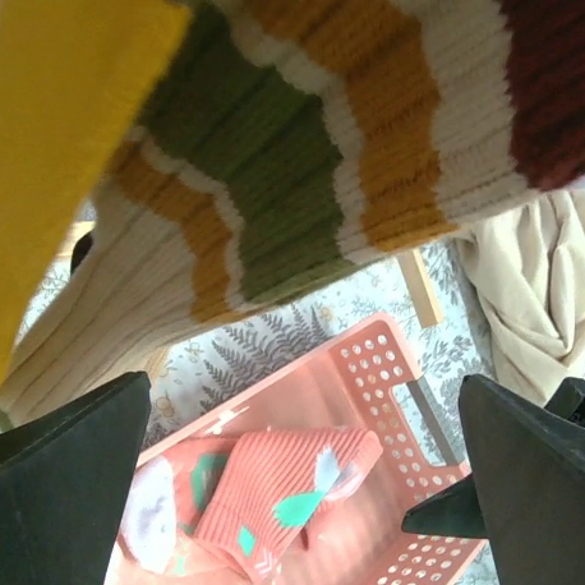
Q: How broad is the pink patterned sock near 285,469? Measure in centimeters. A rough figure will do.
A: 8
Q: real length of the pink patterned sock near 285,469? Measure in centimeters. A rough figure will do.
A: 12
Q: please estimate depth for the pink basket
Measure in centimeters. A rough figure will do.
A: 47
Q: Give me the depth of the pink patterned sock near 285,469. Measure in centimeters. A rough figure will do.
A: 41
